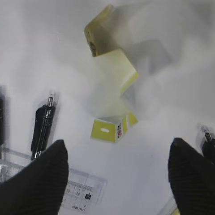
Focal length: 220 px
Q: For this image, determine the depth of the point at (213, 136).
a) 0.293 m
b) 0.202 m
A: b) 0.202 m
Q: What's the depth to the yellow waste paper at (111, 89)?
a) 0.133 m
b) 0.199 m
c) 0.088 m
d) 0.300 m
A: b) 0.199 m
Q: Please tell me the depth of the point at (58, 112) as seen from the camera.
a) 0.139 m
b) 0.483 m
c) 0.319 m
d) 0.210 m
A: d) 0.210 m
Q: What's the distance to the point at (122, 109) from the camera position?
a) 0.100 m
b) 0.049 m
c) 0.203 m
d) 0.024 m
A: c) 0.203 m
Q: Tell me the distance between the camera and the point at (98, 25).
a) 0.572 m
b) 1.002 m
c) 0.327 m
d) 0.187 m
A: d) 0.187 m
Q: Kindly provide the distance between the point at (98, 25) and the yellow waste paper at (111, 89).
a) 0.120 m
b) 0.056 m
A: b) 0.056 m
